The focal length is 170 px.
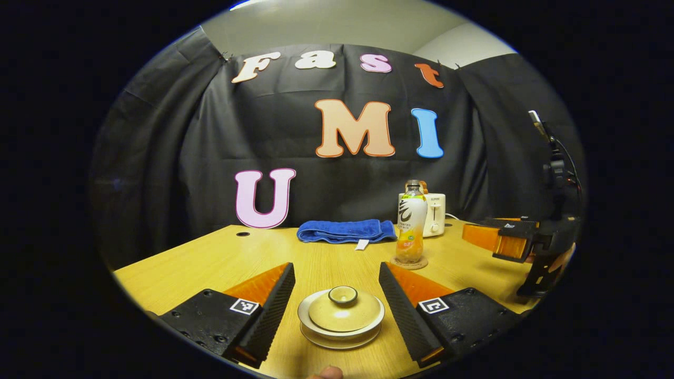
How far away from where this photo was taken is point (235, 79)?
0.66 meters

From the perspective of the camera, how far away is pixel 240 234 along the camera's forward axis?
53.3 centimetres

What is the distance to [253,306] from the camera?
6.3cm

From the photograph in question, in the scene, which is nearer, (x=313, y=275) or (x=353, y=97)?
(x=313, y=275)

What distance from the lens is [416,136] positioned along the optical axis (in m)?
0.71

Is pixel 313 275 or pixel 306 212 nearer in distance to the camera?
pixel 313 275

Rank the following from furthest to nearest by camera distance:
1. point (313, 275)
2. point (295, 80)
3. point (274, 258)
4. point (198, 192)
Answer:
1. point (295, 80)
2. point (198, 192)
3. point (274, 258)
4. point (313, 275)

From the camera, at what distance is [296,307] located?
179 mm

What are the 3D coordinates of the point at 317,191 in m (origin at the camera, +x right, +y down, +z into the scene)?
(-0.079, -0.002, 0.705)

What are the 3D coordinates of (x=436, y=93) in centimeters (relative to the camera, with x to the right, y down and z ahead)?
(59.7, -66.2, 70.3)

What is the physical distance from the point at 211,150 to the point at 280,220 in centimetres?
52.3

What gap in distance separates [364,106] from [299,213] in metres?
0.64

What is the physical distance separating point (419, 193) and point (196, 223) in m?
0.86

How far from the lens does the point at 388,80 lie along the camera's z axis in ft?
2.31

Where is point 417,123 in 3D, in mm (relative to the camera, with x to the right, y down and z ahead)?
(411, -393, 711)

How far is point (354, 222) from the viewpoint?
648 mm

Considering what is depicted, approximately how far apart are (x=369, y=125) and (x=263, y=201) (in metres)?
0.62

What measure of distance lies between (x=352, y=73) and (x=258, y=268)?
101.6cm

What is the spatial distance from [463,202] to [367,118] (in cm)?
68.4

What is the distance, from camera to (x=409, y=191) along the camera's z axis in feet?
1.06

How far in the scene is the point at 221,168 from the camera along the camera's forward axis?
2.184 ft

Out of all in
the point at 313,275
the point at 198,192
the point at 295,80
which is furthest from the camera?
the point at 295,80

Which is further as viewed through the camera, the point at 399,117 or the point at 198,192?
the point at 399,117
